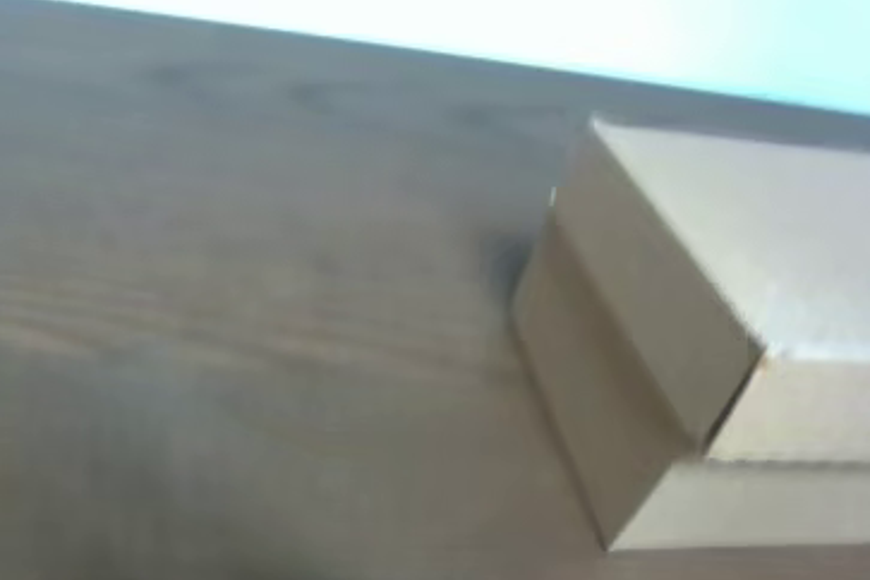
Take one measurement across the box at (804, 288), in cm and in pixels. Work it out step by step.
Actual span ≈ 15.8 cm
Endpoints: (804, 147), (804, 542)
Apparent span = 542 - 147 = 395 px
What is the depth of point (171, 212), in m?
0.385
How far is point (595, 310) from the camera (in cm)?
30.0
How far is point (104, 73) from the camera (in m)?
0.472
